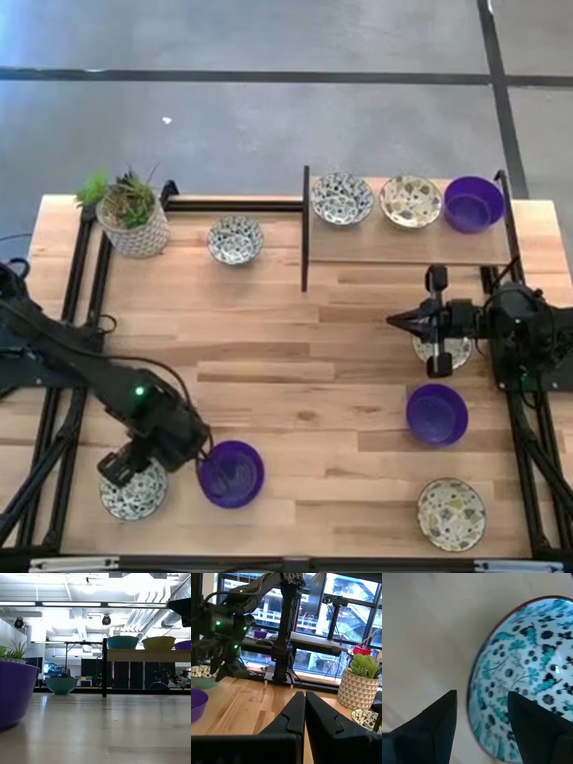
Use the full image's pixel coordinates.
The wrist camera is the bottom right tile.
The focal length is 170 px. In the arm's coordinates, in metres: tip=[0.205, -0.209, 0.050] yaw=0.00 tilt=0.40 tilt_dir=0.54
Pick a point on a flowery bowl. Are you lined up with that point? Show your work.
Flowery bowl: at (541, 676)
Where the gripper would land: (466, 686)
Offset right in the image ≈ 0.076 m
Offset up in the image ≈ 0.003 m
Image right, in the arm's axes = (cos(yaw), sin(yaw)) = (cos(0.00), sin(0.00)) = (1.000, 0.000)
Image up, in the arm's axes = (-sin(yaw), cos(yaw)) = (0.000, 1.000)
Move = offset right · image right + offset up · image up = 0.076 · (1.000, 0.000) + 0.003 · (0.000, 1.000) = (0.076, 0.003) m
Goal = tip + move = (0.205, -0.209) + (0.076, 0.003) = (0.281, -0.206) m
Distance to move = √(0.076² + 0.003²) = 0.076 m
Lined up (within 0.02 m)? 0.076 ≥ 0.02, so no
